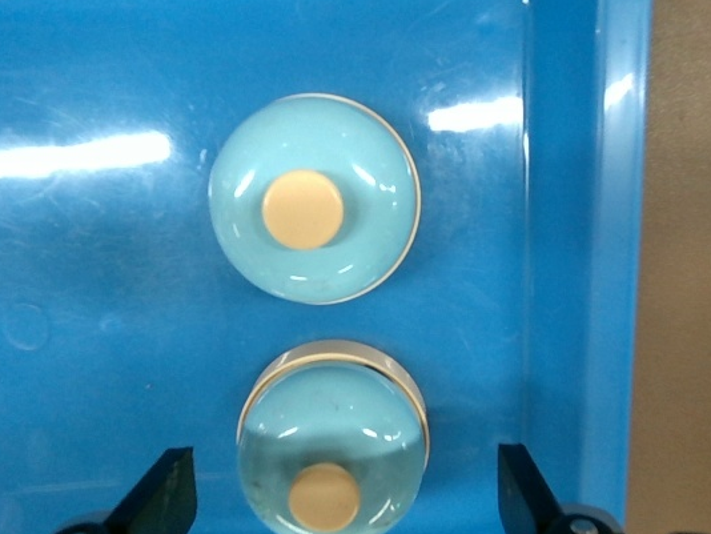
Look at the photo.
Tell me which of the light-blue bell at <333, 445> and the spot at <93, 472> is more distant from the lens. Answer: The spot at <93, 472>.
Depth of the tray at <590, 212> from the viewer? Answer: 5.5 inches.
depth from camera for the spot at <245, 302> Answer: 7.0 inches.
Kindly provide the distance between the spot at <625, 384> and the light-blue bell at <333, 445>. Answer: 3.4 inches.
